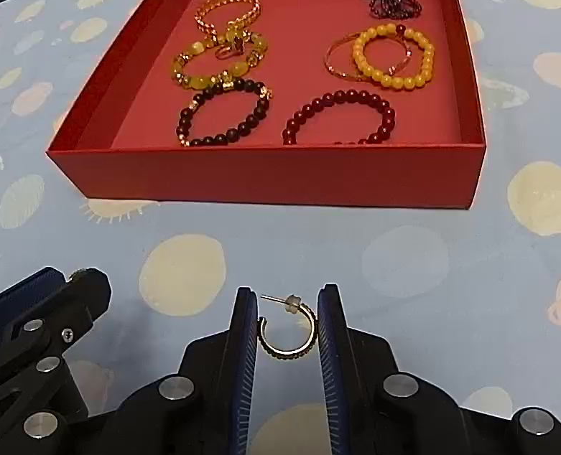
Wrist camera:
Prompt: camera-to-surface at (526, 152) minus camera-to-surface at (309, 365)?
A) 7 mm
B) 15 mm
C) 32 mm
Response: C)

Prompt: For this image, is the camera closer to the surface at (8, 47) or not, when compared with the surface at (209, 323)?
A) No
B) Yes
Response: A)

Prompt: checking depth order, the surface at (153, 285) or the surface at (543, 245) nearer the camera?
A) the surface at (543, 245)
B) the surface at (153, 285)
Response: A)

Prompt: Estimate the distance between the camera and the surface at (72, 62).
A) 381 mm
B) 690 mm
C) 211 mm
Response: A)

